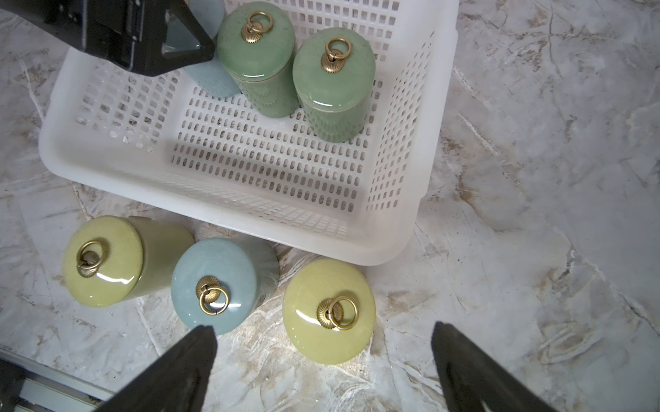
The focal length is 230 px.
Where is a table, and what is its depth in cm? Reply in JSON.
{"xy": [535, 179], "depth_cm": 28.0}
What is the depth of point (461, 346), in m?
0.079
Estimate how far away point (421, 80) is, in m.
0.217
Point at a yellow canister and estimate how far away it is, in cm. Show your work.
Pixel: (328, 285)
Edge pixels: (283, 300), (375, 323)
Size in pixels = √((375 - 283)² + (323 - 300)²) = 95 px
Actual size ≈ 7.8 cm
Distance from the camera = focal length · actual size / size in pixels = 230 · 7.8 / 95 = 18.9 cm
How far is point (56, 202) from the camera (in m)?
0.321
